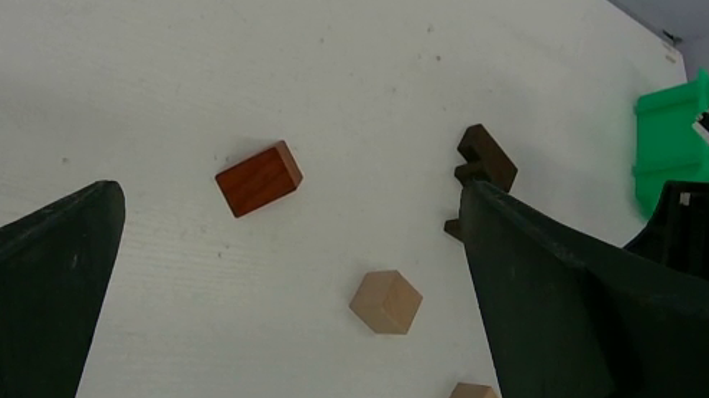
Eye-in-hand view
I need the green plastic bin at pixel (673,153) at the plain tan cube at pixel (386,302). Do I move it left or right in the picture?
left
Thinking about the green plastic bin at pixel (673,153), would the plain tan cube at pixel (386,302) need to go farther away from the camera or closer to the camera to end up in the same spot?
farther
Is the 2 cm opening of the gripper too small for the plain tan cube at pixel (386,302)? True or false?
true
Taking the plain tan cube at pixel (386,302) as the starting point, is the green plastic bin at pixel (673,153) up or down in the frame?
up
